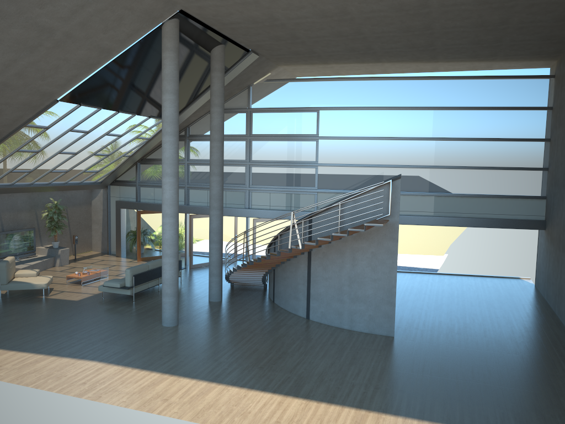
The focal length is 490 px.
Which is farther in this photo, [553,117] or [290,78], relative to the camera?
[290,78]

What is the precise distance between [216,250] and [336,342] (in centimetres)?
450

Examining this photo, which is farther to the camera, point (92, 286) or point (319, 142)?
point (319, 142)

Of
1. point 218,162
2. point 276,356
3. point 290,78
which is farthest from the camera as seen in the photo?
point 290,78

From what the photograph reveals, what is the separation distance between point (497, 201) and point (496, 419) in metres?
9.58

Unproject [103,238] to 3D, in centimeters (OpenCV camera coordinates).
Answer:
(-753, 113, 2059)

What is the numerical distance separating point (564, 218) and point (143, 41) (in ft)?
37.2

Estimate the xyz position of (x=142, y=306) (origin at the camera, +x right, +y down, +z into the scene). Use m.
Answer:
(-3.69, 2.50, 12.91)

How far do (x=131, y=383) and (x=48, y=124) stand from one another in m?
7.71

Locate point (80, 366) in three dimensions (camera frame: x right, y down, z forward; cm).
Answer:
(-371, 284, 899)

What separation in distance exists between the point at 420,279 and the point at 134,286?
372 inches

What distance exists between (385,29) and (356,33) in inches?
30.4

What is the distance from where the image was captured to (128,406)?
756cm

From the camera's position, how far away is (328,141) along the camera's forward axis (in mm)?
16336

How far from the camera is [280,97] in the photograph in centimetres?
1666

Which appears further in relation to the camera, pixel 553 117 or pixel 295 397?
pixel 553 117

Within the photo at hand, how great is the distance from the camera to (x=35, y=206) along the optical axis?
18.0m

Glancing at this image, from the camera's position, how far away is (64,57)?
10365 mm

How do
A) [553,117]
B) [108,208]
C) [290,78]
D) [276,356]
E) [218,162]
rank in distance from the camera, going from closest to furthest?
1. [276,356]
2. [218,162]
3. [553,117]
4. [290,78]
5. [108,208]

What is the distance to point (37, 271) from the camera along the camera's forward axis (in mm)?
14378

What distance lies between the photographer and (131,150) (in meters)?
17.5

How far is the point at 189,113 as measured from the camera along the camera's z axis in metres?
16.5

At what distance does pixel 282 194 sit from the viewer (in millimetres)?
16895
